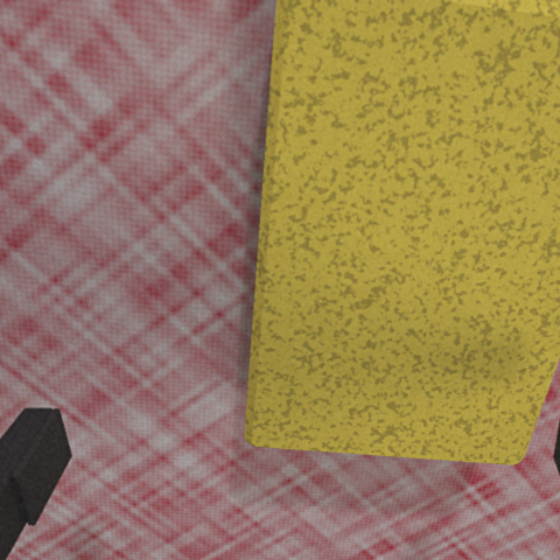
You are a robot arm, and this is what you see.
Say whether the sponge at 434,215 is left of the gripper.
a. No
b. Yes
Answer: a
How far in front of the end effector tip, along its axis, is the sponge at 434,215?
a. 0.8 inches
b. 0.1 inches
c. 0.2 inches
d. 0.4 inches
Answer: a
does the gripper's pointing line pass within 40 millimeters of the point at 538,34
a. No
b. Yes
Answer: a
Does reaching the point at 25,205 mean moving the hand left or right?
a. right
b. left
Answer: b
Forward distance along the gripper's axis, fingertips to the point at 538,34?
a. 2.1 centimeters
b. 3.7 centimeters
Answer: a
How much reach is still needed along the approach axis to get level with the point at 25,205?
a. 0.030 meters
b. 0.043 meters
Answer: b
